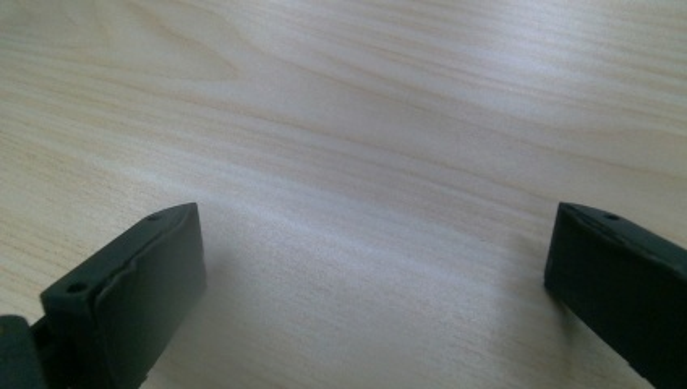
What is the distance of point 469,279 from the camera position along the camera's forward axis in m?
0.116

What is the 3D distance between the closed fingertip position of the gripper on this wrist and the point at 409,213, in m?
0.020

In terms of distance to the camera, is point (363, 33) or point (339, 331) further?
point (363, 33)

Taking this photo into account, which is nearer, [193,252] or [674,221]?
[193,252]

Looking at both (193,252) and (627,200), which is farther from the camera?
(627,200)

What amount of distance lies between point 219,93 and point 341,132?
56 millimetres

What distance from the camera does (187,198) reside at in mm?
132

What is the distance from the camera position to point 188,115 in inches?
5.73

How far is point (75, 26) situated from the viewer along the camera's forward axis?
169mm

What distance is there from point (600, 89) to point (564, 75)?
1.5 centimetres

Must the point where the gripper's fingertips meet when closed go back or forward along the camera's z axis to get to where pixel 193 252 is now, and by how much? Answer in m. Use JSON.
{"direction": "back", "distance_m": 0.026}

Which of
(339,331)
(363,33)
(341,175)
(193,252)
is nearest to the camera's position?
(193,252)

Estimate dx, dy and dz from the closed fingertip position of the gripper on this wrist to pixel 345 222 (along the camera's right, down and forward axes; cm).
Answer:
(-0.8, 0.4, 1.3)

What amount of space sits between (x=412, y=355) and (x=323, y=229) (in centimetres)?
5.0

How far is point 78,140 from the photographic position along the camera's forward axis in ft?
0.469

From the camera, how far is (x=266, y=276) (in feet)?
0.391

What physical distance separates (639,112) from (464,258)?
98mm

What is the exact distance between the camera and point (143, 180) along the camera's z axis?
0.441 feet

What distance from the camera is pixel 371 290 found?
116 mm

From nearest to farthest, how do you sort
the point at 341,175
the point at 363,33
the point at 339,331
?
the point at 339,331, the point at 341,175, the point at 363,33

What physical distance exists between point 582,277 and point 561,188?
59 millimetres

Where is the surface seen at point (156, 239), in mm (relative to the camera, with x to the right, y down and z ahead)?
(-38, 9, 72)

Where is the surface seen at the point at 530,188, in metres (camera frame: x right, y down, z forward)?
(0.069, -0.002, 0.128)

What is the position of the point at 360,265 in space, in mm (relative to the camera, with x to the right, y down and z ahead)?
(6, 24, 120)

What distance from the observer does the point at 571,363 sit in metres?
0.106

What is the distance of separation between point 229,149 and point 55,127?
7.6cm

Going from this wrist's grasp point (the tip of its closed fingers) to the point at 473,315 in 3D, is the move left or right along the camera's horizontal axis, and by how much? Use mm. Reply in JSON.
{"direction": "right", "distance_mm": 33}
